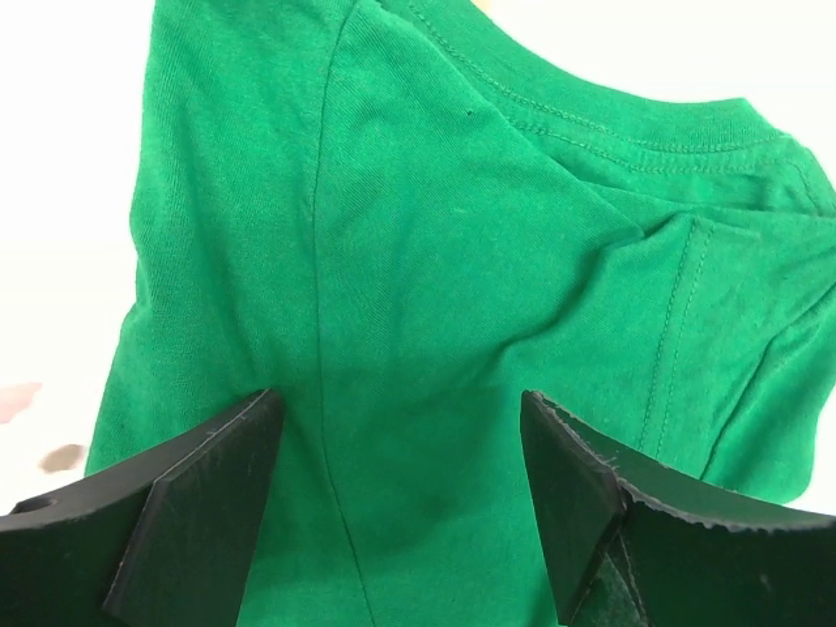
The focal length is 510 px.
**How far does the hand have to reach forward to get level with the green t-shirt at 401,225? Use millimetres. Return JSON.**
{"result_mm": 42}

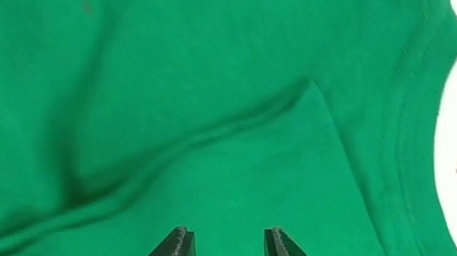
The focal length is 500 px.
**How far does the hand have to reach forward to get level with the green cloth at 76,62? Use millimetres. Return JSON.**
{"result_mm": 75}

